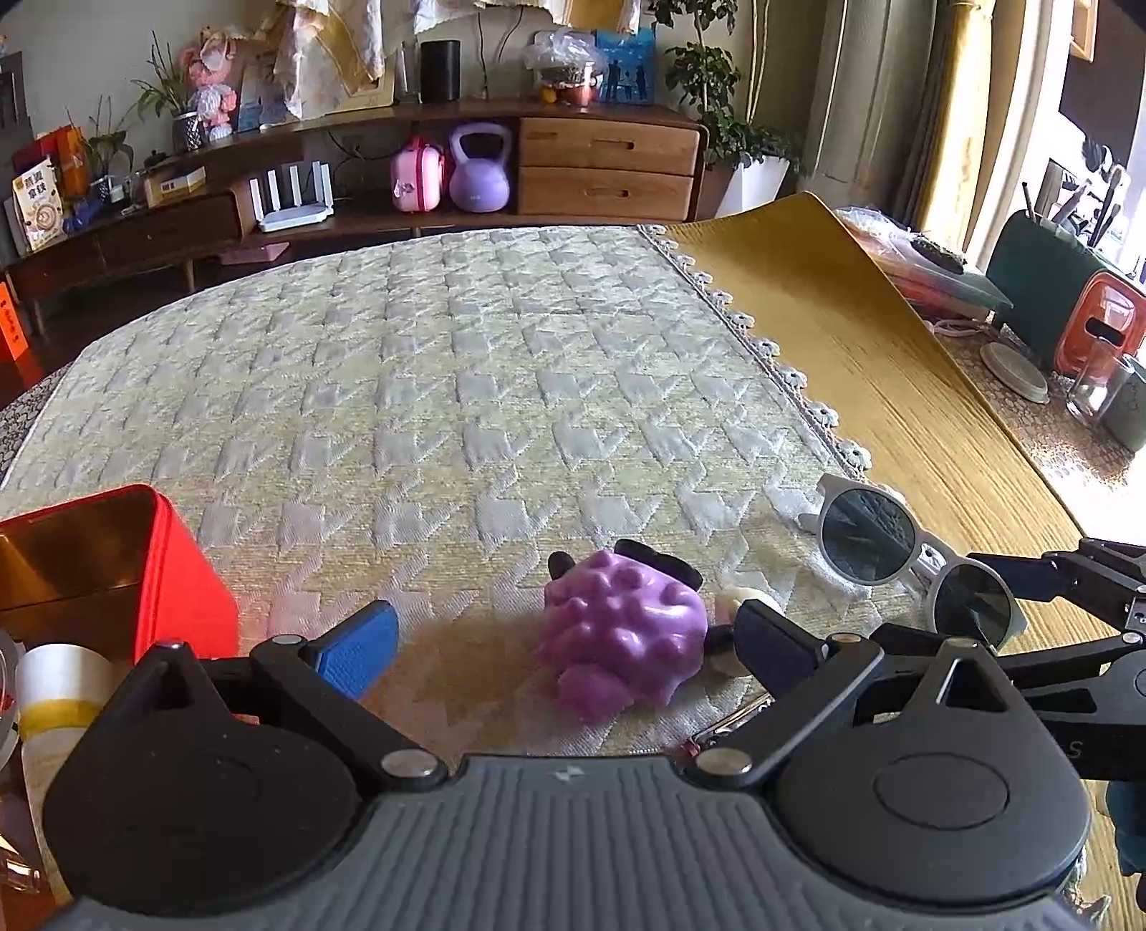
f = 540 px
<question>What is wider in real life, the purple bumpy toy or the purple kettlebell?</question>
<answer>the purple kettlebell</answer>
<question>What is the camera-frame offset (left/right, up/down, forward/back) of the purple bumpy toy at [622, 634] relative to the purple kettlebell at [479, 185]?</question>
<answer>258 millimetres right, 848 millimetres down, 1177 millimetres back</answer>
